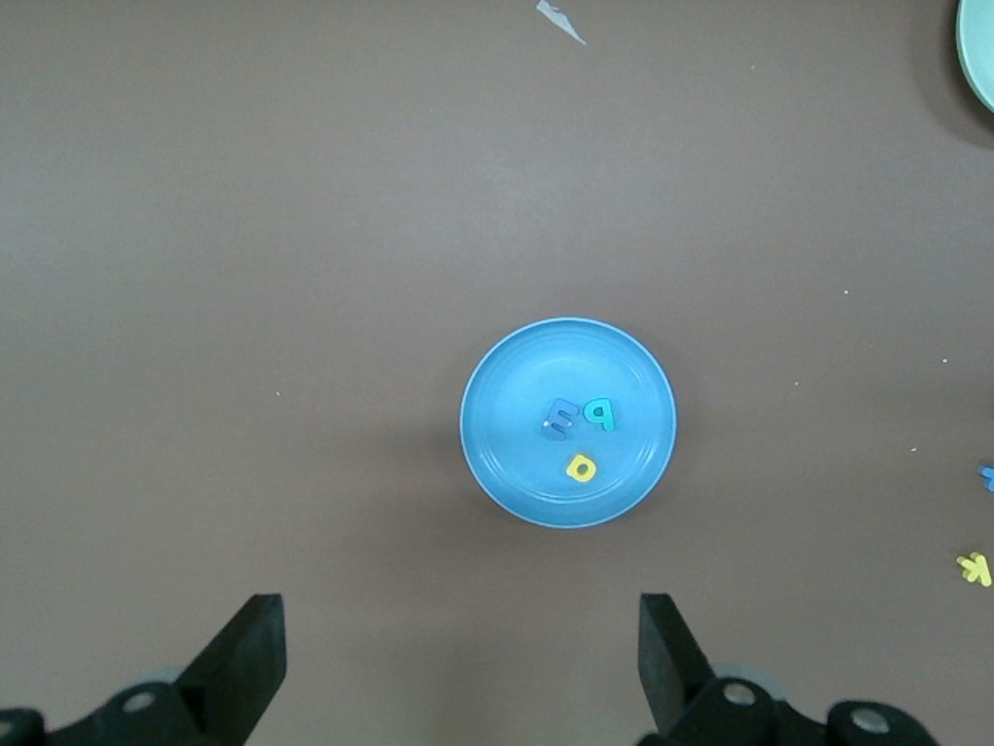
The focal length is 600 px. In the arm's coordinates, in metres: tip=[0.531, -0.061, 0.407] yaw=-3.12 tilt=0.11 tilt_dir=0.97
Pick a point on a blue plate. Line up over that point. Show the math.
Blue plate: pixel (567, 420)
Spot straight below the gripper: (517, 370)
Offset right in the image ≈ 0.046 m
Offset up in the image ≈ -0.048 m
Image right, in the arm's axes = (cos(yaw), sin(yaw)) = (cos(-3.12), sin(-3.12)) = (-1.000, -0.022)
Image up, in the arm's axes = (-sin(yaw), cos(yaw)) = (0.022, -1.000)
Move = offset right × image right + offset up × image up = 0.046 × (-1.000, -0.022) + (-0.048) × (0.022, -1.000) = (-0.047, 0.047) m
New position = tip + move = (0.531, -0.061) + (-0.047, 0.047) = (0.484, -0.014) m
Length of the move = √((-0.047)² + 0.047²) = 0.066 m
Lined up to begin with (within 0.02 m)? 0.066 ≥ 0.02, so no
